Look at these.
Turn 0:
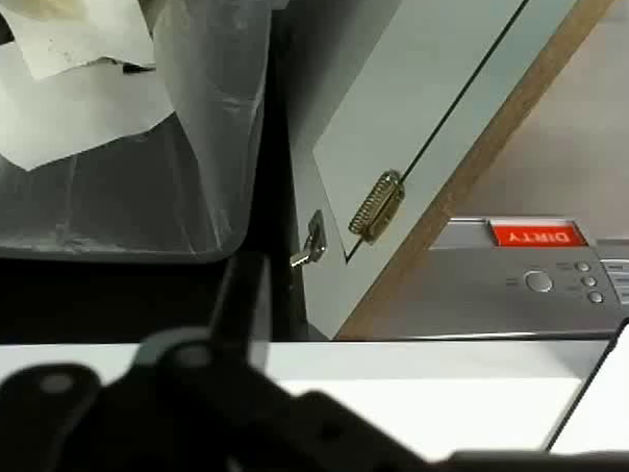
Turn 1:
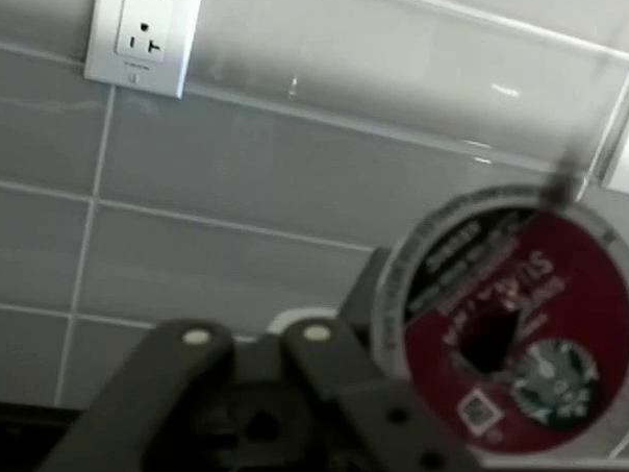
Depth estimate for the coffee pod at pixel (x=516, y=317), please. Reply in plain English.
Along the camera's viewing axis, the coffee pod at pixel (x=516, y=317) is 14.2 cm out.
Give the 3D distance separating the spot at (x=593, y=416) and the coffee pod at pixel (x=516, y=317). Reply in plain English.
The distance of the spot at (x=593, y=416) from the coffee pod at pixel (x=516, y=317) is about 2.2 cm.
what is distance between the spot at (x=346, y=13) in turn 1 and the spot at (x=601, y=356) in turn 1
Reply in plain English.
The spot at (x=346, y=13) in turn 1 and the spot at (x=601, y=356) in turn 1 are 47.1 cm apart.
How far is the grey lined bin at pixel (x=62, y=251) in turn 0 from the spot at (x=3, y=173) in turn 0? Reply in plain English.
The estimated distance from the spot at (x=3, y=173) in turn 0 to the grey lined bin at pixel (x=62, y=251) in turn 0 is 11.9 cm.
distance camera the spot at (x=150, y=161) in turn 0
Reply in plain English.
As far as I can tell, the spot at (x=150, y=161) in turn 0 is 87.9 cm from the camera.
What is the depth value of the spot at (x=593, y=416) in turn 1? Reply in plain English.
Relative to the camera, the spot at (x=593, y=416) in turn 1 sits at a depth of 13.1 cm.
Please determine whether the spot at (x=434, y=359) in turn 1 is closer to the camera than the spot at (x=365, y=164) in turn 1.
Yes
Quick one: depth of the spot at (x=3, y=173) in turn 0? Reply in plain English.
The camera is separated from the spot at (x=3, y=173) in turn 0 by 83.8 cm.
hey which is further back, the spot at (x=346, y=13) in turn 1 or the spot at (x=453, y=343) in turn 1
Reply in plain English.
Of the spot at (x=346, y=13) in turn 1 and the spot at (x=453, y=343) in turn 1, the one farther from the camera is the spot at (x=346, y=13) in turn 1.
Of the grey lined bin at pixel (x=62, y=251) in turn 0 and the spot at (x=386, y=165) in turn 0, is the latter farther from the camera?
No
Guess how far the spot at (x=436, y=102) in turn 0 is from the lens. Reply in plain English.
From the lens, the spot at (x=436, y=102) in turn 0 is about 53.2 cm away.
